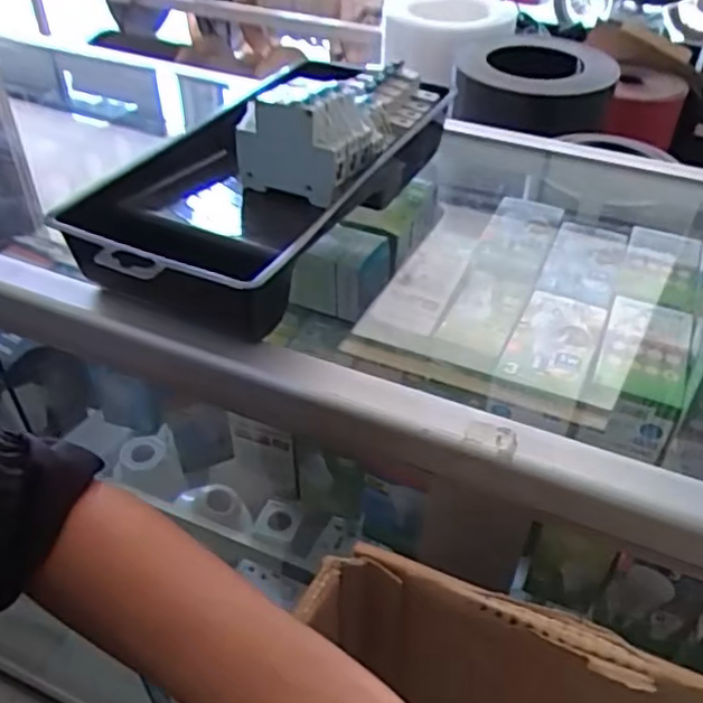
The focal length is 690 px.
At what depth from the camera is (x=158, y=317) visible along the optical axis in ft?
1.437

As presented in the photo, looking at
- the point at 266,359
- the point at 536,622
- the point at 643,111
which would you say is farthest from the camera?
the point at 643,111

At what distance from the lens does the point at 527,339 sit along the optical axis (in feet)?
1.773

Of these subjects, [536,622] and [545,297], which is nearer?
[536,622]

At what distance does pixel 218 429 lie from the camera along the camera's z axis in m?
0.651

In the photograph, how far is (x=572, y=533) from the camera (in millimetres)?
498

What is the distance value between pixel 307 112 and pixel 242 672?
1.098ft

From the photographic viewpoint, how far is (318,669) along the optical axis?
0.860 ft

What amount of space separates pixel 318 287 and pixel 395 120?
0.165 m

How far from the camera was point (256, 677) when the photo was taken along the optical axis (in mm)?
266

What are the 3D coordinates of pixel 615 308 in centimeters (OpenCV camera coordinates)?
(21.7, -3.5, 56.4)

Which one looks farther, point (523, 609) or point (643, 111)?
point (643, 111)

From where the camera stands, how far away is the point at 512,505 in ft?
1.259

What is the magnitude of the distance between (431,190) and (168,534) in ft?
1.647

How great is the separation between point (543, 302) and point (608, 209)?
0.168 metres

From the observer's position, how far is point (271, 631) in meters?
0.274

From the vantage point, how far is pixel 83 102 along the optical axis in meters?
0.895

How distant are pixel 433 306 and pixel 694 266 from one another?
9.82 inches

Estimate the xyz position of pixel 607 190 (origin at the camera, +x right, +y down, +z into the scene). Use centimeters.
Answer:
(24.6, -15.5, 66.4)

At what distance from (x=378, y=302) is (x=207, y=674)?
368 millimetres

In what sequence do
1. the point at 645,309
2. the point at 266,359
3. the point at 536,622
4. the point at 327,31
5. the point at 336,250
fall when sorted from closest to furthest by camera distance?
the point at 536,622 < the point at 266,359 < the point at 645,309 < the point at 336,250 < the point at 327,31

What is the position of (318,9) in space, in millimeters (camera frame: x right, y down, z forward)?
(-83, -864, 1770)
